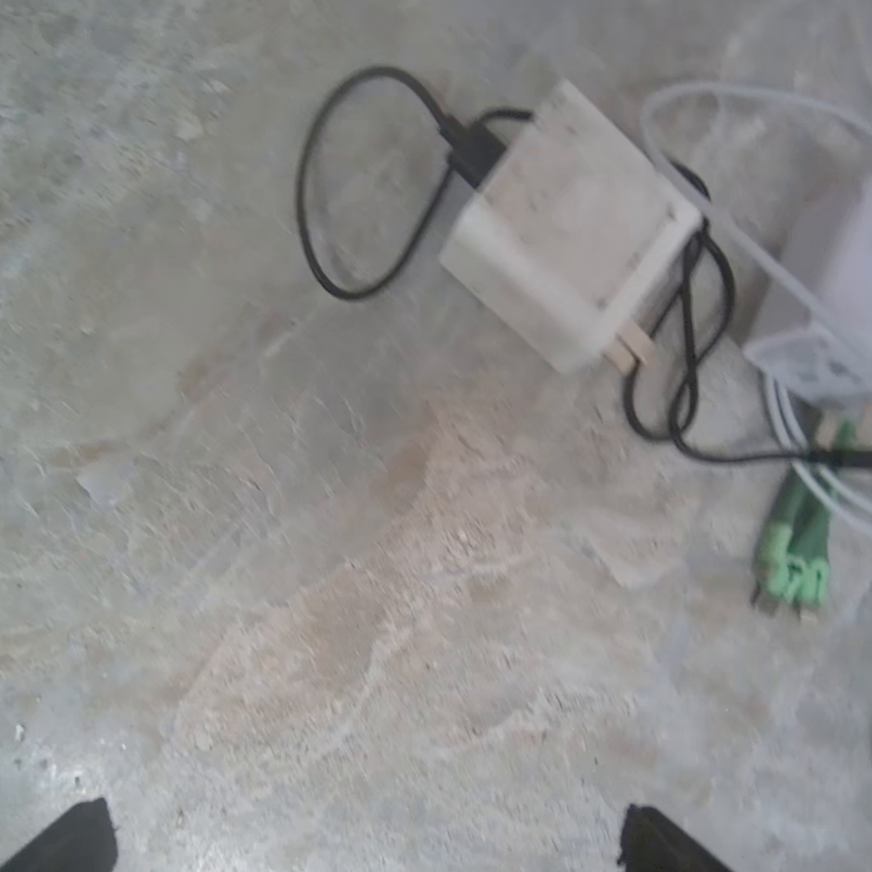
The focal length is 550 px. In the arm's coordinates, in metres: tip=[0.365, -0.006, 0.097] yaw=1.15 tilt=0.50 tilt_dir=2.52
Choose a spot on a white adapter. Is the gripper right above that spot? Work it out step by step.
White adapter: pixel (577, 225)
Spot straight below the gripper: (333, 684)
Error right in the picture ≈ 0.069 m
Error up in the picture ≈ 0.132 m
Picture right, in the arm's axes = (cos(yaw), sin(yaw)) = (cos(1.15), sin(1.15)) = (0.408, 0.913)
Picture up, in the arm's axes = (-sin(yaw), cos(yaw)) = (-0.913, 0.408)
Move = error right × picture right + error up × picture up = 0.069 × (0.408, 0.913) + 0.132 × (-0.913, 0.408) = (-0.092, 0.117) m
Target = tip + move = (0.365, -0.006) + (-0.092, 0.117) = (0.273, 0.111) m
Length of the move = √((-0.092)² + 0.117²) = 0.149 m
Lined up (within 0.02 m)? 0.149 ≥ 0.02, so no
